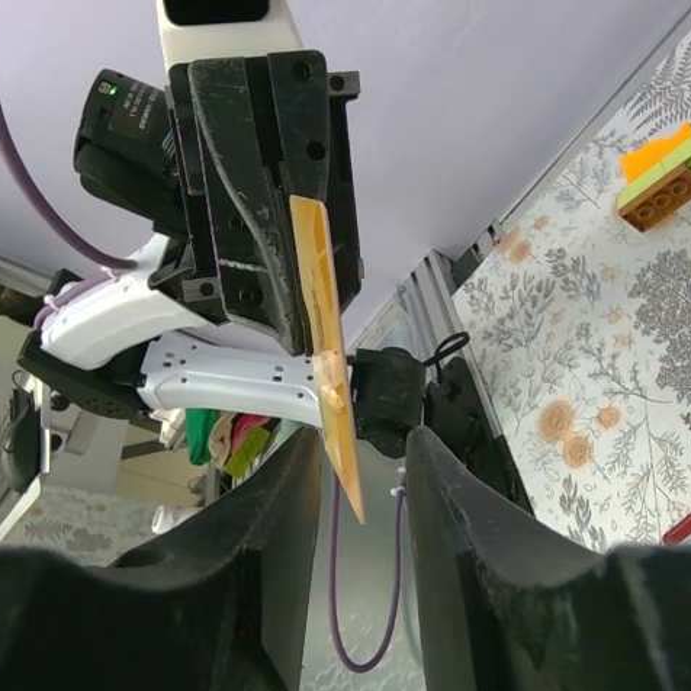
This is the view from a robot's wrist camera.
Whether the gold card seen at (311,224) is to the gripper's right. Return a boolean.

false

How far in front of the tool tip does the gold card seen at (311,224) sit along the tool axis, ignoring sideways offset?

5.3 centimeters

